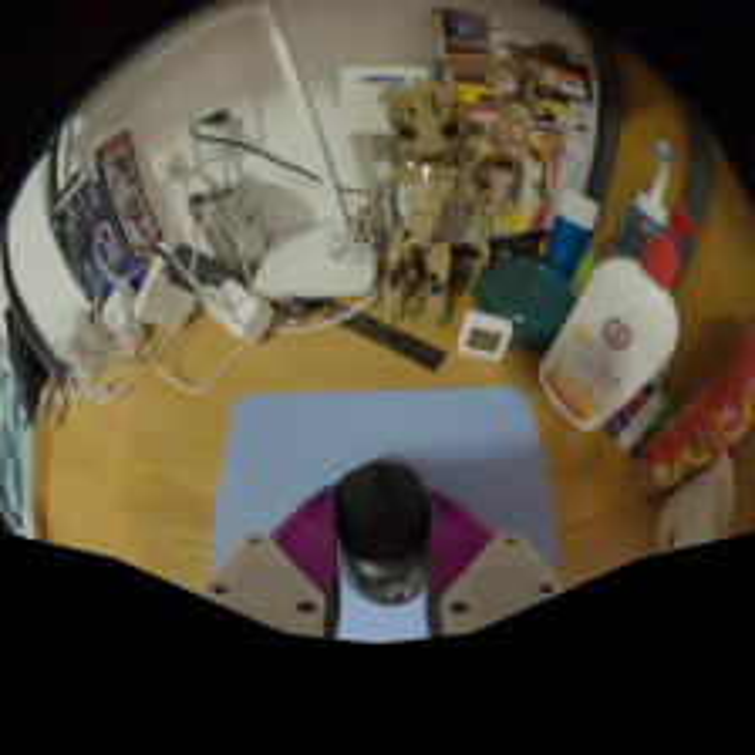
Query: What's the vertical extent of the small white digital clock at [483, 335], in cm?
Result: Its top is 4 centimetres up.
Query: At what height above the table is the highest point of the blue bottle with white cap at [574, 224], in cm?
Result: Its top is 13 centimetres up.
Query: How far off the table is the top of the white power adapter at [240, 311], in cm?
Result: Its top is 4 centimetres up.
